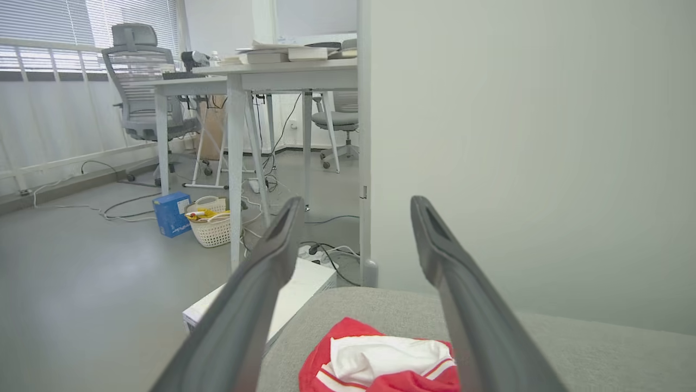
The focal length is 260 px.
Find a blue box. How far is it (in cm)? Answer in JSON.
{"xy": [170, 204], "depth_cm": 132.6}
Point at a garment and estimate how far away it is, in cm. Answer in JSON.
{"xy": [359, 361], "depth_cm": 26.1}
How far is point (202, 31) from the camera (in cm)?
264.6
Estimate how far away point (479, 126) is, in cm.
50.9
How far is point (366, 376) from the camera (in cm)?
25.0
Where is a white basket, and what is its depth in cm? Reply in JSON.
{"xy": [211, 232], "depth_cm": 122.7}
